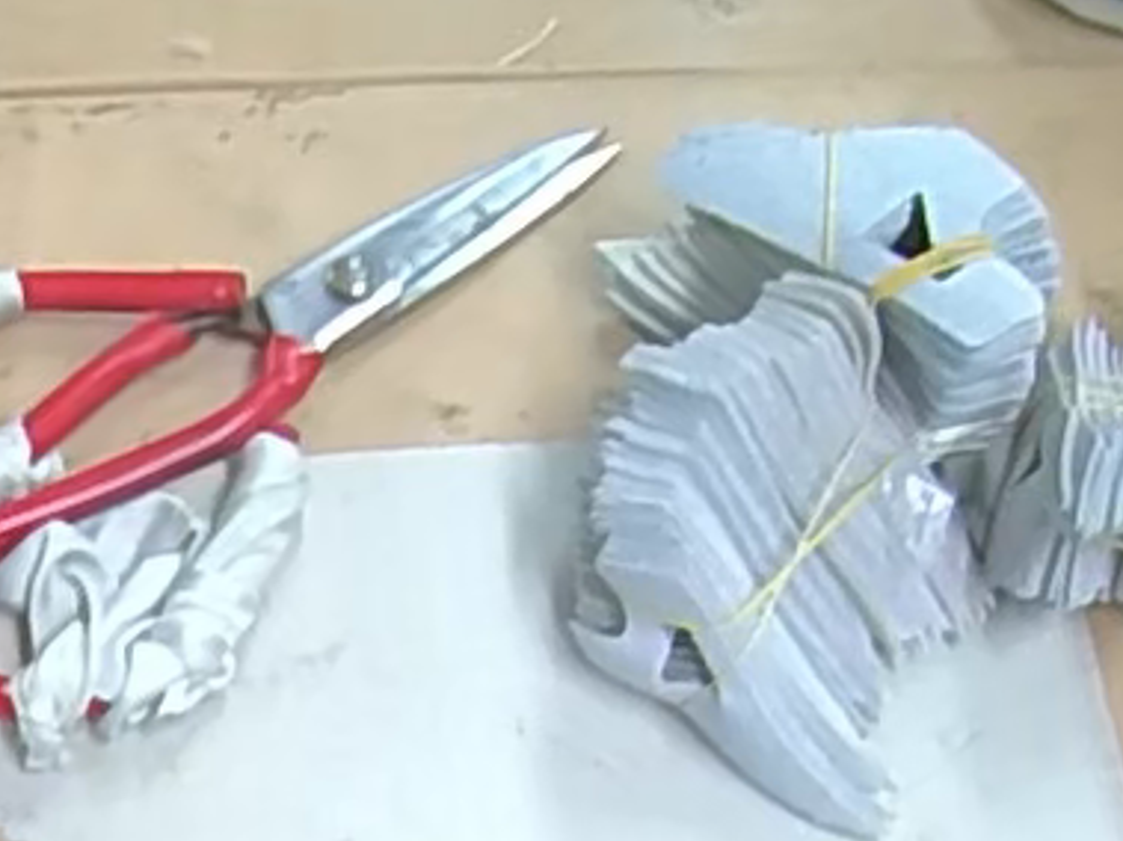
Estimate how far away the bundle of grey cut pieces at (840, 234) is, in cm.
42.0
